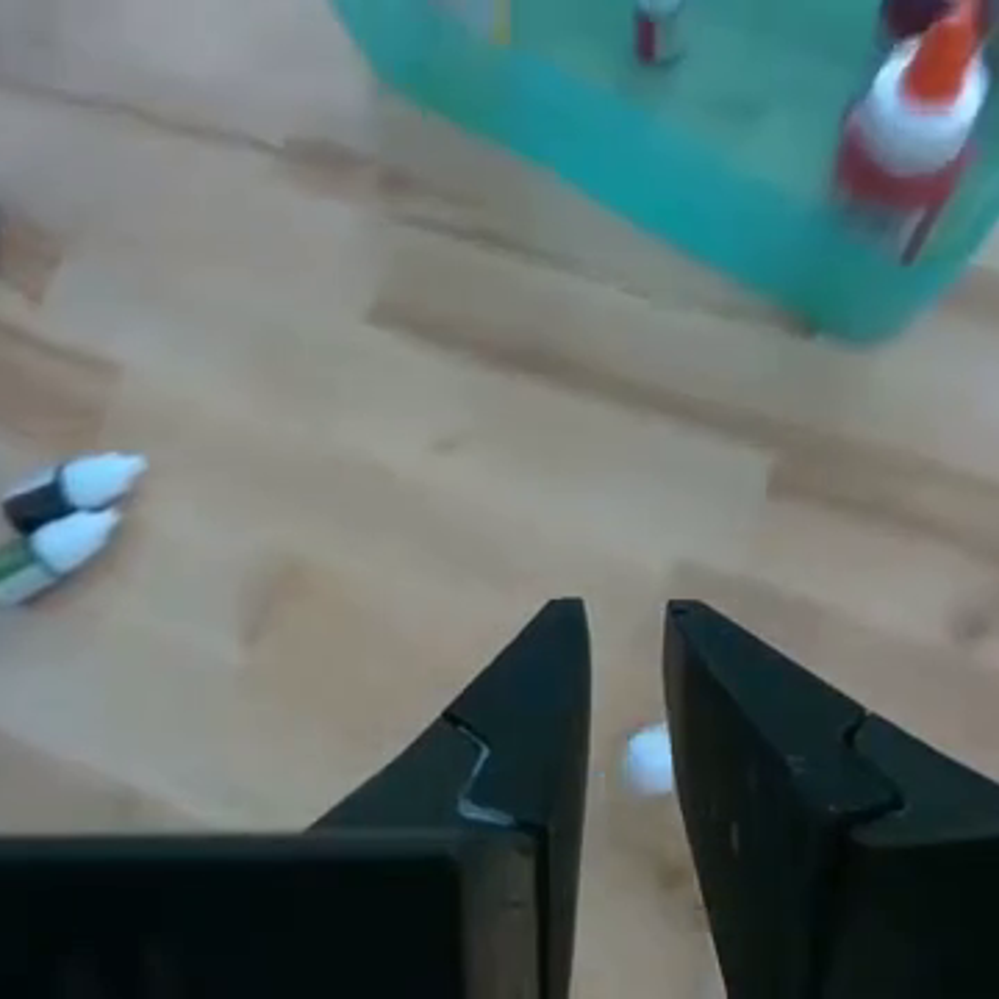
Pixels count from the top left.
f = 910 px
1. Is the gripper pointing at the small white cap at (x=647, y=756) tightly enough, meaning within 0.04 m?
Nope.
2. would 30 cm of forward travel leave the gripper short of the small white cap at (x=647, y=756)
Nope.
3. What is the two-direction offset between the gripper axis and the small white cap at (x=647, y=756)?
Right by 0.014 m, down by 0.099 m.
